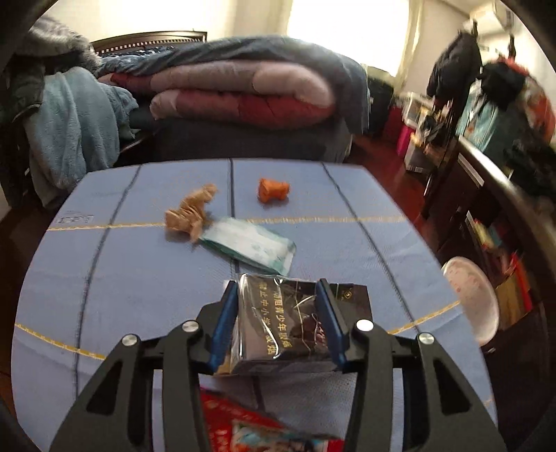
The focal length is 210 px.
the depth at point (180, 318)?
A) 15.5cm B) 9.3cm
A) 15.5cm

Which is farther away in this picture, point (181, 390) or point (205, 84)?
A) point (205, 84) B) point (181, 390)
A) point (205, 84)

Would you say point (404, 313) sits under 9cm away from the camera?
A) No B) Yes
A) No

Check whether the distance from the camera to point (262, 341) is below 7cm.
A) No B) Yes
A) No

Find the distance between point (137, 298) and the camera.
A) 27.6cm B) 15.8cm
B) 15.8cm

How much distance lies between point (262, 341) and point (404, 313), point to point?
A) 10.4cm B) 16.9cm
B) 16.9cm

